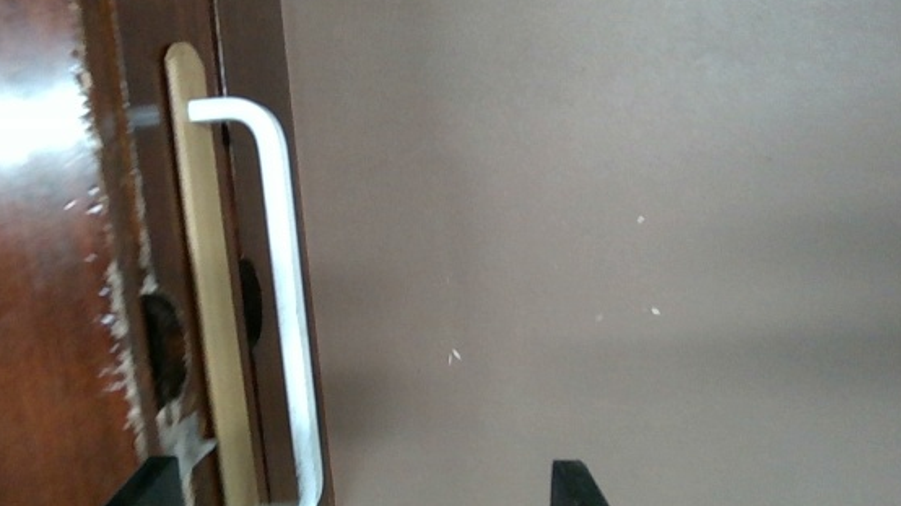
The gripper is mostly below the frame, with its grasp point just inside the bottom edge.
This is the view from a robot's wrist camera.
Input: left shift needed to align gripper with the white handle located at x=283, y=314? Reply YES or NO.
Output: YES
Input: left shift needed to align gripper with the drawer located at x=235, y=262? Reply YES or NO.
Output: YES
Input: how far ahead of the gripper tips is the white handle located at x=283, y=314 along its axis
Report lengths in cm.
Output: 6.5
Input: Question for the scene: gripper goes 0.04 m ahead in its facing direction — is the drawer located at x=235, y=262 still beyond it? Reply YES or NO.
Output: YES
